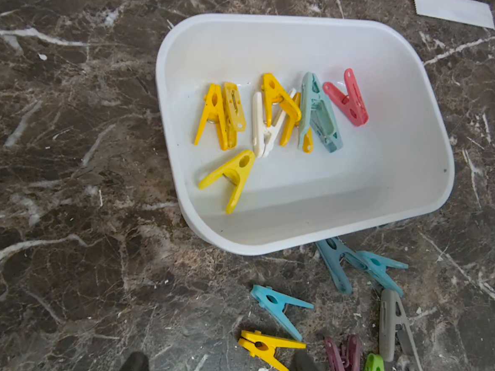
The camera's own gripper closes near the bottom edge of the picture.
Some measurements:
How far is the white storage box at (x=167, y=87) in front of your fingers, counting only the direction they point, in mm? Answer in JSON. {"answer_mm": 145}
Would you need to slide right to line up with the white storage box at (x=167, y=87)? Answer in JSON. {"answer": false}
